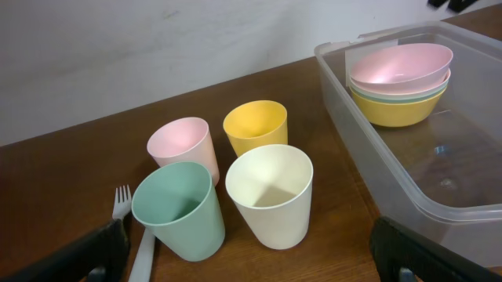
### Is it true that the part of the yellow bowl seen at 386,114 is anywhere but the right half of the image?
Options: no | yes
no

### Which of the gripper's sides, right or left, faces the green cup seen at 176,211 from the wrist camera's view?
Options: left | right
left

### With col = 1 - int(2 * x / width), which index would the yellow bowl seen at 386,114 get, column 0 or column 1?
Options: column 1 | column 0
column 0

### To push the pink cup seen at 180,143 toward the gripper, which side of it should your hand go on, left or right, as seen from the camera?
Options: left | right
left

